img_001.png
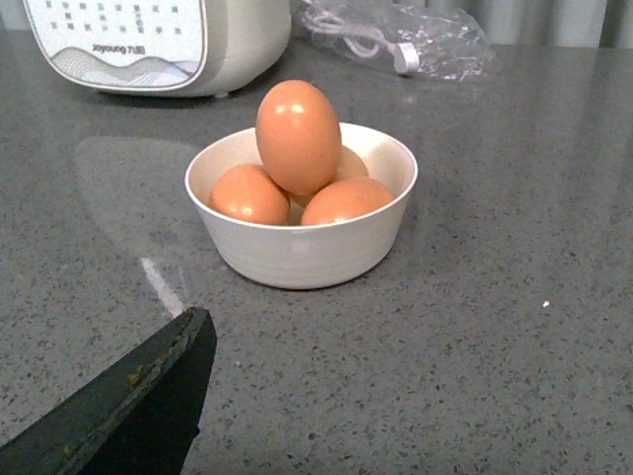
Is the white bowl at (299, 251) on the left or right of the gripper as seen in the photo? left
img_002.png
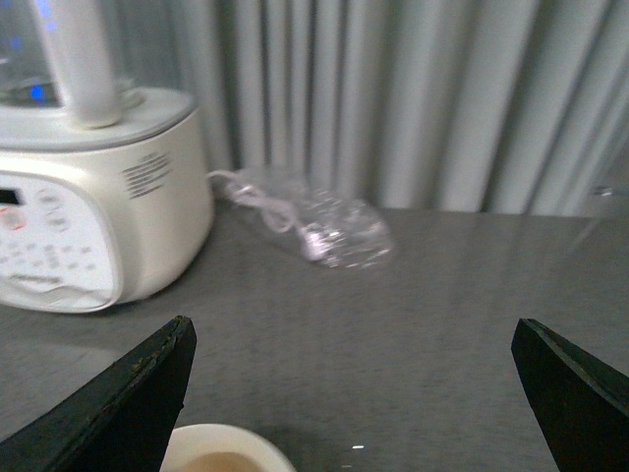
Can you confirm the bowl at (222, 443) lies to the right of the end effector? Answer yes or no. no
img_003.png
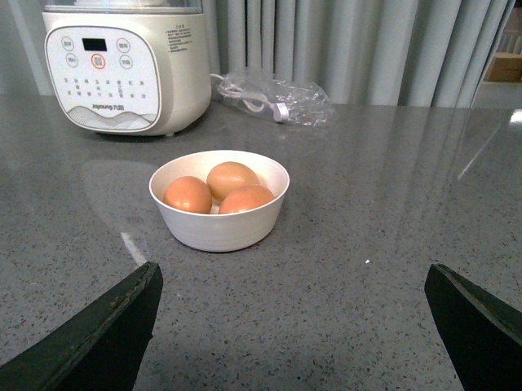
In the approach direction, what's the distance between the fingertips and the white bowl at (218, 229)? 12.1 cm
